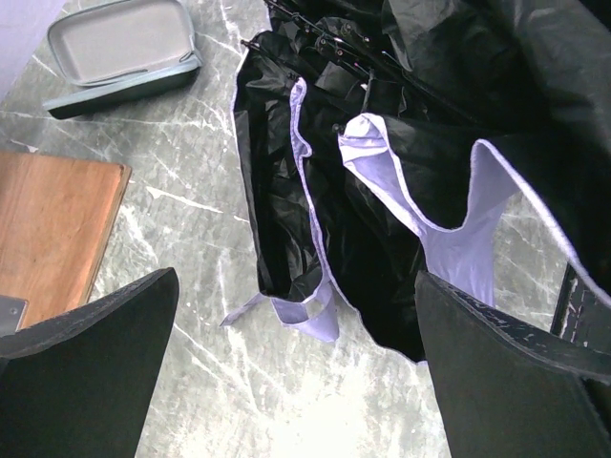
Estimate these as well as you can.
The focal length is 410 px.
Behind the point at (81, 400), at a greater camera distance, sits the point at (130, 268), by 36 cm.
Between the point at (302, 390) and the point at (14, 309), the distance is 32 cm.
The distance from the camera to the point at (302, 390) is 37 cm.
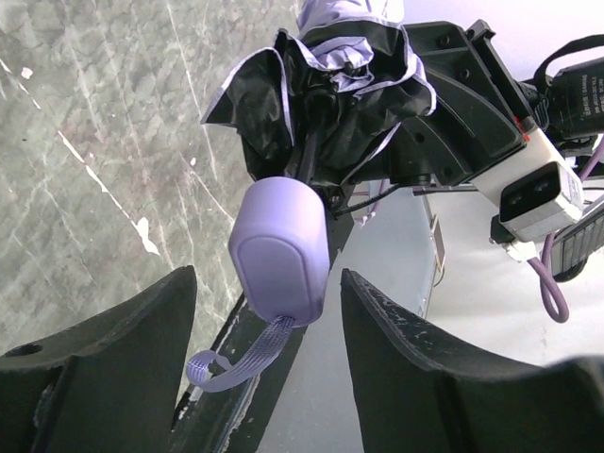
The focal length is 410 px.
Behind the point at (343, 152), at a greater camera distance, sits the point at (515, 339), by 138 cm.
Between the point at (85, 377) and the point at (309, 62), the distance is 16 cm.
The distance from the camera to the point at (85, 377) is 6 cm.
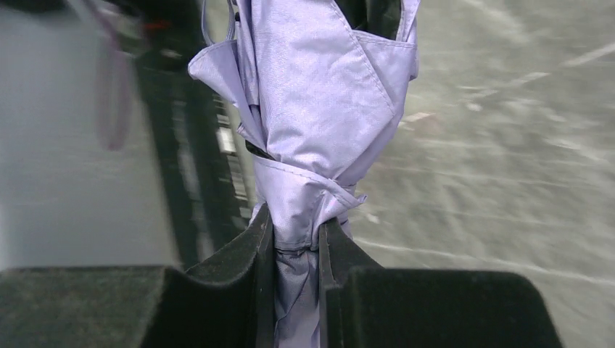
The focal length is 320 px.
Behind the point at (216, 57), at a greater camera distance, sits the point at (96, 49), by 37 cm.
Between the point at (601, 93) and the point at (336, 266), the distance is 31 cm.
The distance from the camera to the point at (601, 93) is 26 cm.
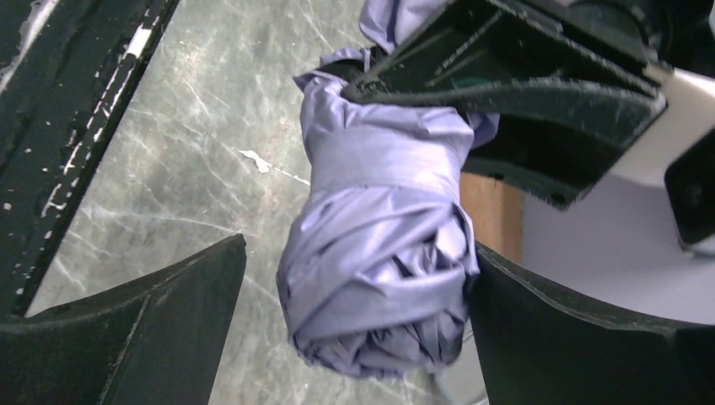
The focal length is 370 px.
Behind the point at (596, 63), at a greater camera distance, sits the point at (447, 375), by 39 cm.
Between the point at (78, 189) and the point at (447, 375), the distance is 50 cm.
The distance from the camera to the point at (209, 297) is 12 cm.
